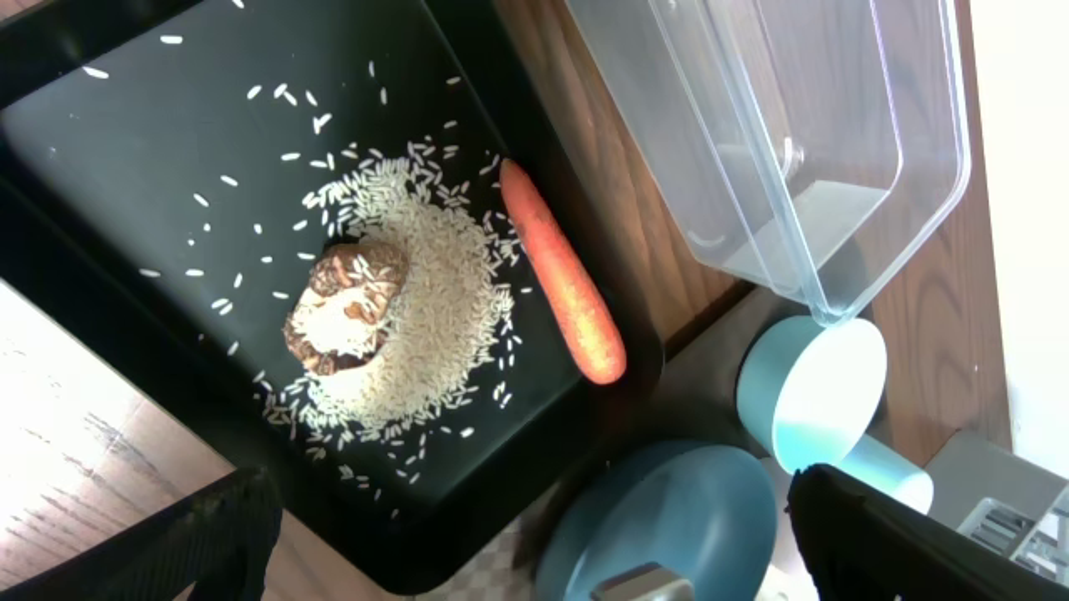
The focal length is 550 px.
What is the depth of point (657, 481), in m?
0.34
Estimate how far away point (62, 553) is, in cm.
23.0
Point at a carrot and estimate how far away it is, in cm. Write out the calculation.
Pixel: (562, 296)
Endpoints: (511, 161), (612, 381)
Apparent size = sqrt((612 - 511)**2 + (381 - 161)**2) = 242 px
True size ~ 13.1 cm
Distance from the camera = focal length * true size / apparent size = 550 * 13.1 / 242 = 29.8 cm
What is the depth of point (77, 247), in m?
0.20
